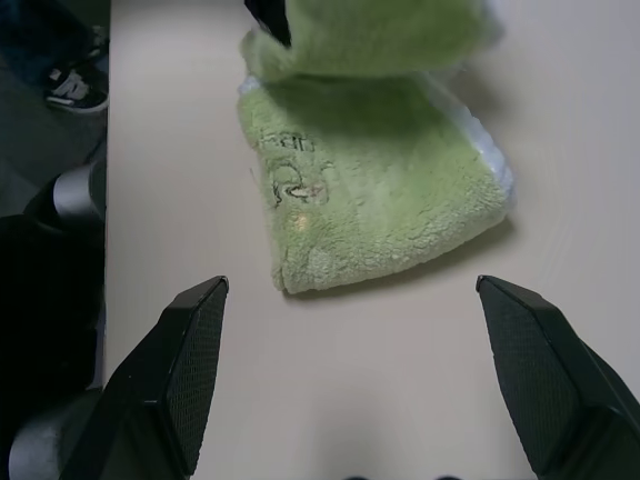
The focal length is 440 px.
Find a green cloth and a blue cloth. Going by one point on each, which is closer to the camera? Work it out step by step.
Green cloth: at (378, 186), depth ≈ 21.6 cm
Blue cloth: at (37, 33), depth ≈ 107.5 cm
Comparison: 21.6 < 107.5
Answer: green cloth
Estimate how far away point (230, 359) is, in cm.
21.9
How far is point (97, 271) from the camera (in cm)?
42.3
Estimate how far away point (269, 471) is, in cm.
19.6
